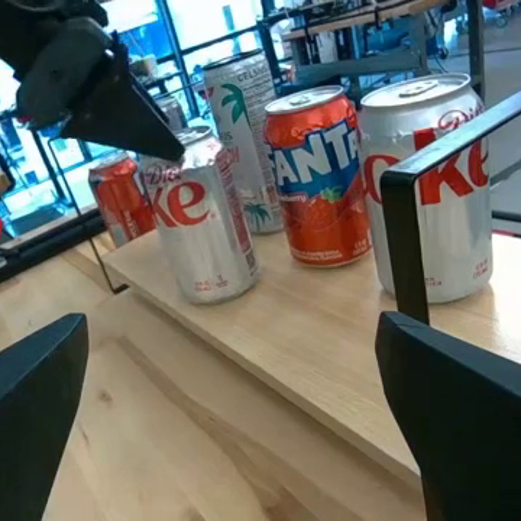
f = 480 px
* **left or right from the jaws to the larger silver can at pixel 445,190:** right
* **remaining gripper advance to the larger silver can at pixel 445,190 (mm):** 147
